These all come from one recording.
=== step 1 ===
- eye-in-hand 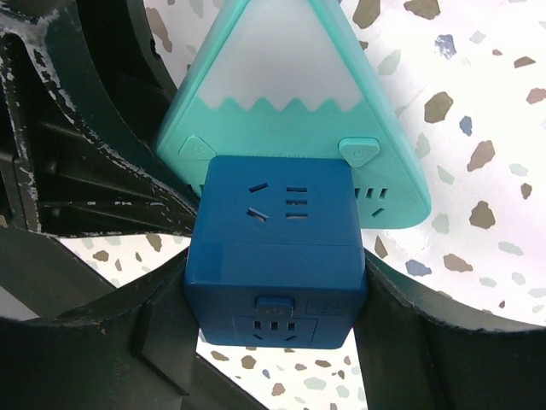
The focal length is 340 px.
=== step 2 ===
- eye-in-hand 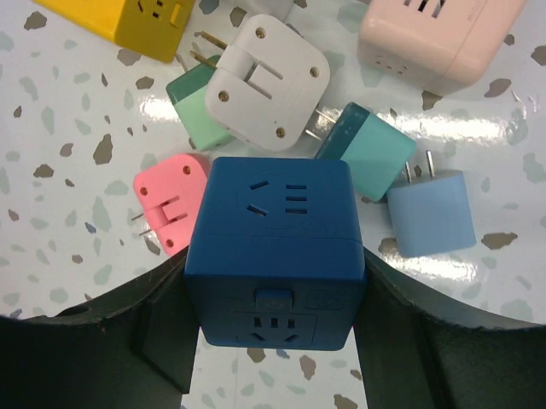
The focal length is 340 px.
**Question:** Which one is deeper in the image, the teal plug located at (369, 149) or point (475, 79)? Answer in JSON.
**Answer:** {"estimate": "teal plug located at (369, 149)"}

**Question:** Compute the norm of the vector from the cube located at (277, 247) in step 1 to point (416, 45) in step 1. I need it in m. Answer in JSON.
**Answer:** {"estimate_m": 0.159}

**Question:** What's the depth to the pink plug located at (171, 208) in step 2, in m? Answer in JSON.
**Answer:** {"estimate_m": 0.226}

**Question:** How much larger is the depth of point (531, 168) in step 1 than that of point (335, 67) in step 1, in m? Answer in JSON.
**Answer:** {"estimate_m": 0.089}

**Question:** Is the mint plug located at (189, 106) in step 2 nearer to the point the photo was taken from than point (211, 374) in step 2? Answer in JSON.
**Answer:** {"estimate": true}

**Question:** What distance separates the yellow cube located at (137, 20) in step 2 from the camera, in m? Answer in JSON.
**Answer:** {"estimate_m": 0.173}

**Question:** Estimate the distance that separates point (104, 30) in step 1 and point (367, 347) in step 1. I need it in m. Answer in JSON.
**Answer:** {"estimate_m": 0.154}

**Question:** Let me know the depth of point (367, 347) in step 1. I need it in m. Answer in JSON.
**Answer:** {"estimate_m": 0.111}

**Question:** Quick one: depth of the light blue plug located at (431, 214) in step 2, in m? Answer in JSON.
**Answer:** {"estimate_m": 0.183}

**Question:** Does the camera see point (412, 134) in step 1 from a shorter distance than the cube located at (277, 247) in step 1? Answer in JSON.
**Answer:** {"estimate": false}

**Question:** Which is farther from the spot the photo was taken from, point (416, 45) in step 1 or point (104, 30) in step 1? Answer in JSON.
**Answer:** {"estimate": "point (416, 45) in step 1"}

